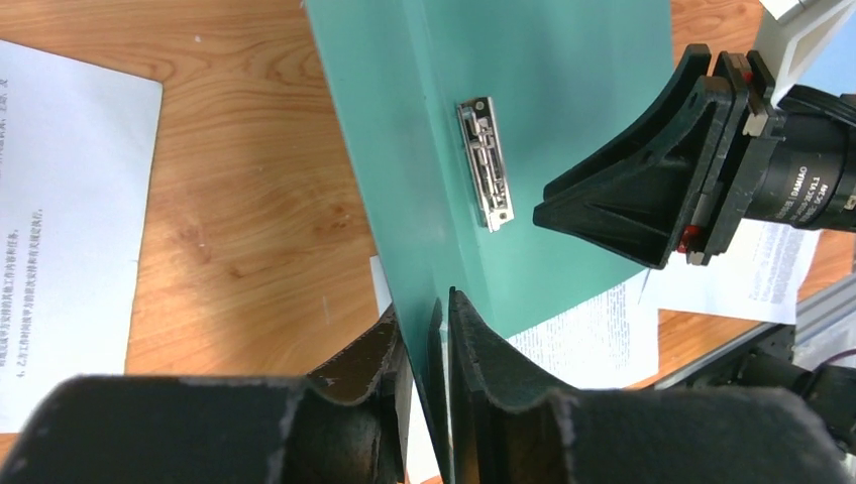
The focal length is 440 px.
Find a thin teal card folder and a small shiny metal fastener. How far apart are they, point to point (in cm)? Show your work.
Thin teal card folder: at (565, 57), depth ≈ 34.5 cm
Small shiny metal fastener: at (476, 116), depth ≈ 31.8 cm
Gap across the image ≈ 9.2 cm
Depth gap = 34.5 − 31.8 = 2.7 cm
Total distance = √(gap across the image² + depth gap²) = √(9.2² + 2.7²) = 9.6 cm
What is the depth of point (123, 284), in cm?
25.5
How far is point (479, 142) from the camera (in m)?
0.322
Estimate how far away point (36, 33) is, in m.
0.217
